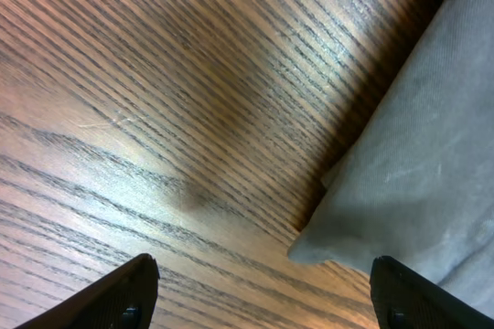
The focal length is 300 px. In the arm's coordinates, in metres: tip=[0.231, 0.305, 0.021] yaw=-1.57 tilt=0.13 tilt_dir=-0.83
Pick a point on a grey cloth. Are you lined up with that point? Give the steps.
Grey cloth: pixel (442, 197)
Going straight down, the gripper lands at: (256, 224)
Error right in the image ≈ 0.073 m
Error up in the image ≈ 0.012 m
Image right, in the arm's axes = (cos(yaw), sin(yaw)) = (cos(-1.57), sin(-1.57)) = (0.001, -1.000)
Image up, in the arm's axes = (-sin(yaw), cos(yaw)) = (1.000, 0.001)
Move = error right × image right + error up × image up = 0.073 × (0.001, -1.000) + 0.012 × (1.000, 0.001) = (0.012, -0.073) m
Goal = tip + move = (0.231, 0.305) + (0.012, -0.073) = (0.243, 0.232) m
Distance to move = √(0.012² + (-0.073)²) = 0.074 m
Lined up (within 0.02 m)? 0.074 ≥ 0.02, so no
